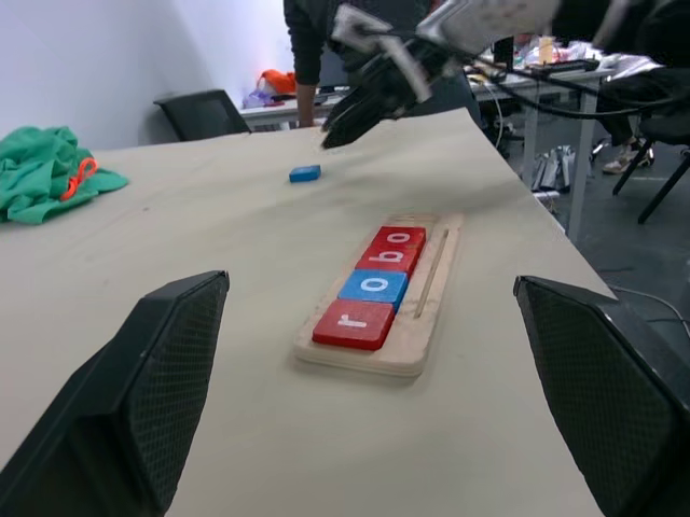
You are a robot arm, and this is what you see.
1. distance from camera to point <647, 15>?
The depth is 11.2 inches.
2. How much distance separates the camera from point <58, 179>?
About 19.6 inches from the camera.
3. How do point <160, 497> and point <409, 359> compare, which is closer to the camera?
Point <160, 497>, I think.
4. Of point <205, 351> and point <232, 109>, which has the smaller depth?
Pretty sure it's point <205, 351>.
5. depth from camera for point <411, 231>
The camera is 10.7 inches from point <411, 231>.
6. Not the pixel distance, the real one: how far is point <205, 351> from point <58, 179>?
Just about 20.8 inches.
